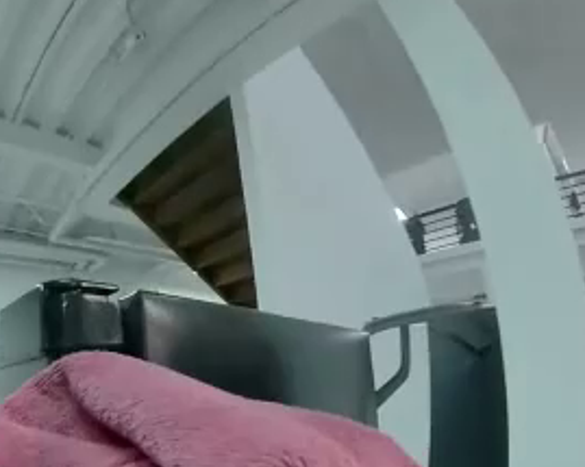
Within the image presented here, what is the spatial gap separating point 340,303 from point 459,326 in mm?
833

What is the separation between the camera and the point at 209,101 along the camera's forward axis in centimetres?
188.7

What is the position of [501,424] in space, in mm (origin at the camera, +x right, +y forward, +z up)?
(775, 977, -597)

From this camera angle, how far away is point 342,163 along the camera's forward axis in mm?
2879

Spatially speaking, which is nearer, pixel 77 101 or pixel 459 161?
pixel 459 161

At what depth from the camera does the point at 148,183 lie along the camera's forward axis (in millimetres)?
2534

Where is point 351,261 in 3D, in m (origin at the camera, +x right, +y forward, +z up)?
(0.400, 2.296, -0.182)

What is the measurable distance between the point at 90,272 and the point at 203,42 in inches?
116.14

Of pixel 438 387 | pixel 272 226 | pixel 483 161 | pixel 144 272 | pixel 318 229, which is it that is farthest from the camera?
pixel 144 272

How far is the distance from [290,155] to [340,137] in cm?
124.5

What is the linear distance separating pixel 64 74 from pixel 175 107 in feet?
2.299

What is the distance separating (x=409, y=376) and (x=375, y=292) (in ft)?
4.368

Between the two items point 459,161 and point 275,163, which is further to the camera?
point 275,163

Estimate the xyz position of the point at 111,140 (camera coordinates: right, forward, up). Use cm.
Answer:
(-123.1, 219.1, 73.8)

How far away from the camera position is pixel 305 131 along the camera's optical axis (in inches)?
94.11

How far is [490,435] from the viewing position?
0.979 m

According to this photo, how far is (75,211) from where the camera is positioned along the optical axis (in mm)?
2460

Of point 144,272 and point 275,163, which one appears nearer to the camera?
point 275,163

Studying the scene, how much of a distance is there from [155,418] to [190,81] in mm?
1925

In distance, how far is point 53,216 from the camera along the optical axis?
8.702ft

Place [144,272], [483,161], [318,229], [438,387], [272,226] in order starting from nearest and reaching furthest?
[483,161] < [438,387] < [272,226] < [318,229] < [144,272]

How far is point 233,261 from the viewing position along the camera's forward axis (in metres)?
3.016

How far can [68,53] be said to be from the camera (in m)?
1.565
